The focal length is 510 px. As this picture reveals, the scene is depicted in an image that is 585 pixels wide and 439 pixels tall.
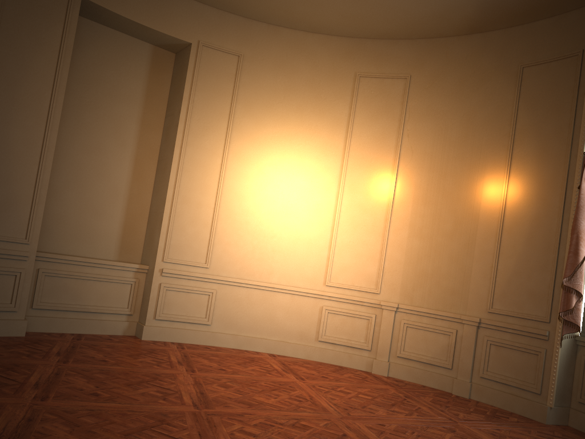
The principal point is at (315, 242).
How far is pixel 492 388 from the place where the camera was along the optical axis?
5412 mm

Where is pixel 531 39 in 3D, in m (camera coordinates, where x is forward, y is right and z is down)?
(5.69, 2.42, -2.28)

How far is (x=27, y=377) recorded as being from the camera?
12.8 feet

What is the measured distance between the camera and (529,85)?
5622 millimetres

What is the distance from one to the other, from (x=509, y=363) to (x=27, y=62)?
19.3 ft

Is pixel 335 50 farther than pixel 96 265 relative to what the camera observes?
Yes

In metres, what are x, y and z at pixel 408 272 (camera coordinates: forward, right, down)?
(6.21, 1.13, 0.36)

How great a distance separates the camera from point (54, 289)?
5.78 m

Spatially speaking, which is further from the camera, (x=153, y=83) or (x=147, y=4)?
(x=153, y=83)

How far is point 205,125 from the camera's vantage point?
6441mm

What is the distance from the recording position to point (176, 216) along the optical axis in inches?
248

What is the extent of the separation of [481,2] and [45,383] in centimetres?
554

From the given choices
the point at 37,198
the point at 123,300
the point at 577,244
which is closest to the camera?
the point at 577,244

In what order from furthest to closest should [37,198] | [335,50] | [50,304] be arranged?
1. [335,50]
2. [50,304]
3. [37,198]

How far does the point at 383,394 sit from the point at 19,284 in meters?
3.94

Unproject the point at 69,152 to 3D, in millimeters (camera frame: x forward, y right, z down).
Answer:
(6051, -2937, -1081)

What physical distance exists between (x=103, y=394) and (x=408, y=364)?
3.56 m

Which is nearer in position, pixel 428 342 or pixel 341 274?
pixel 428 342

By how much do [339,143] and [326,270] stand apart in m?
1.66

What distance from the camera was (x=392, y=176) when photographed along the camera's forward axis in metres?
6.43

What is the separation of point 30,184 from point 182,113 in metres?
1.95

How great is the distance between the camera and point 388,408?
4590mm

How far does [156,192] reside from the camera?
656 cm
